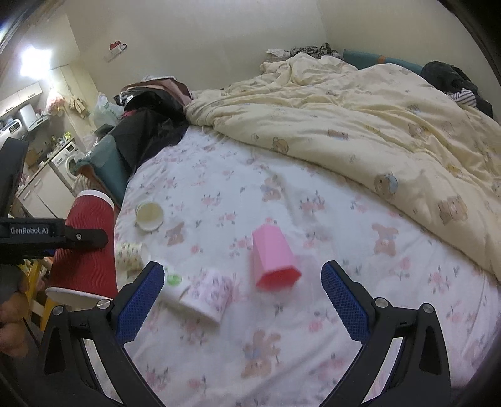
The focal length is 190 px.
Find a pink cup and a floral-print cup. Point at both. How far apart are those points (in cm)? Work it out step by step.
Pink cup: at (272, 258), depth ≈ 25.3 cm
Floral-print cup: at (208, 296), depth ≈ 24.0 cm
Gap across the image ≈ 10.1 cm
Depth gap = 25.3 - 24.0 = 1.3 cm
Distance = √(gap across the image² + depth gap²) = √(10.1² + 1.3²) = 10.2 cm
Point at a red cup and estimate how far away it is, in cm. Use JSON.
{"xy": [89, 270], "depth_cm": 13.2}
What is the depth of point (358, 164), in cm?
31.8
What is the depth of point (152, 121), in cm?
88.8
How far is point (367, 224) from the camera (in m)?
0.283
